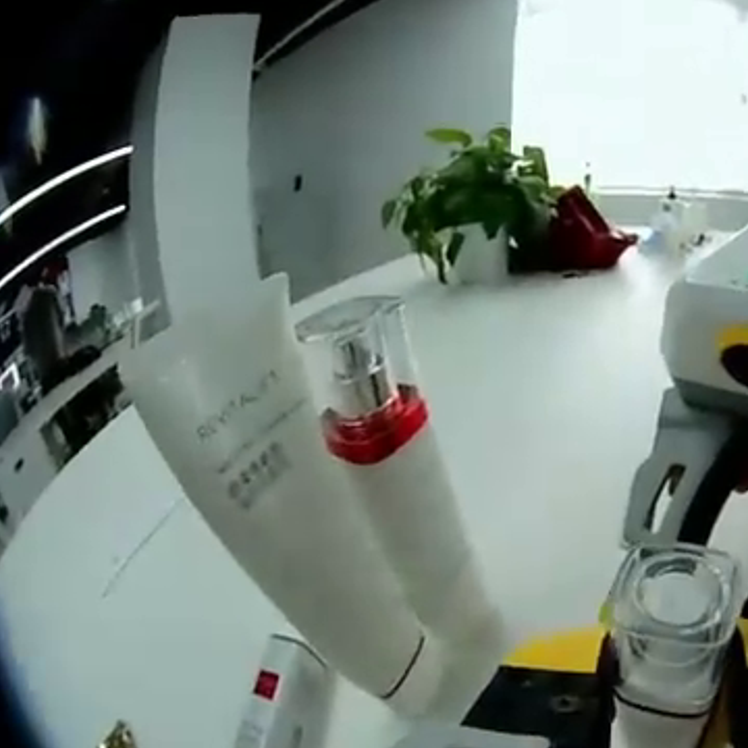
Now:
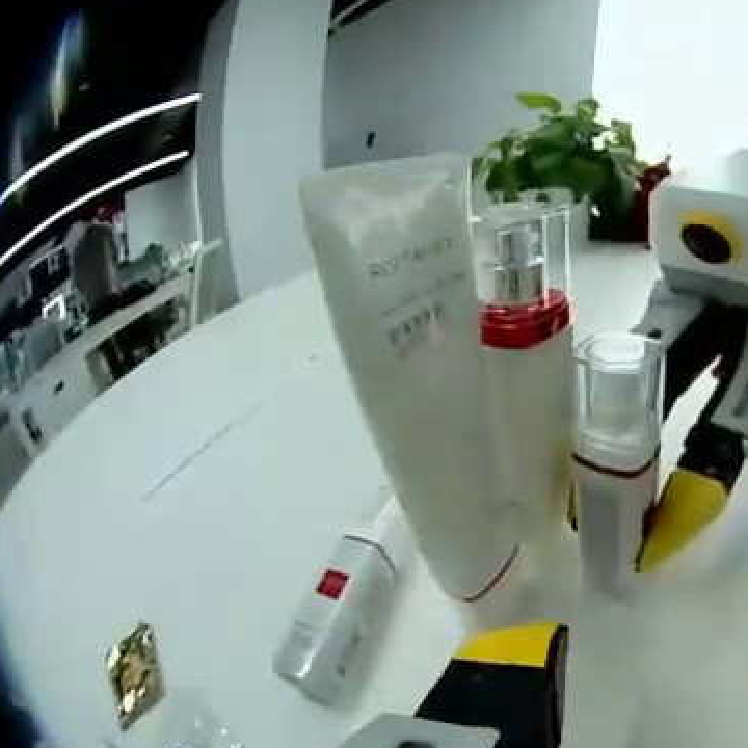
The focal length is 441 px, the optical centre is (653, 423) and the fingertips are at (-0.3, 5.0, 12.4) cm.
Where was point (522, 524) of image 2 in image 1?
[422, 615]
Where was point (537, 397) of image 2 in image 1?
[408, 498]
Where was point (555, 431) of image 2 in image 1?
[436, 524]
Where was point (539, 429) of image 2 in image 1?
[418, 526]
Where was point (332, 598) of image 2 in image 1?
[268, 699]
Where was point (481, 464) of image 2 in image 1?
[361, 574]
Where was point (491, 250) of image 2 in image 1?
[337, 361]
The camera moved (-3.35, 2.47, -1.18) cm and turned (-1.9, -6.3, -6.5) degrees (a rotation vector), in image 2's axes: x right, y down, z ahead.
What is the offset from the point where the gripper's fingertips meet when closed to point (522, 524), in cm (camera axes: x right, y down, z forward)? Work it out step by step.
Same point in image 1: (422, 615)
Lens distortion: too large to triangulate
Depth ≈ 19.2 cm
Right of the camera ≈ -6.0 cm
Down from the camera ≈ 4.6 cm
From the fingertips = (right, down, depth) − fingertips = (-6.0, 4.6, 19.2) − (-0.3, 5.0, 12.4) = (-5.7, -0.4, 6.8) cm
If I closed now, would that point be between the fingertips? no
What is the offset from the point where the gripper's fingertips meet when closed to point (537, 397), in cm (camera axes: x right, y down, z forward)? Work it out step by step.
Same point in image 1: (408, 498)
Lens distortion: too large to triangulate
Depth ≈ 16.4 cm
Right of the camera = (x − centre x) × depth ÷ focal length = (537 − 653) × 16.4 ÷ 441 = -4.3 cm
Down from the camera = (y − centre y) × depth ÷ focal length = (397 − 423) × 16.4 ÷ 441 = -1.0 cm
From the fingertips = (right, down, depth) − fingertips = (-4.3, -1.0, 16.4) − (-0.3, 5.0, 12.4) = (-4.0, -6.0, 4.0) cm
If I closed now, would that point be between the fingertips? no
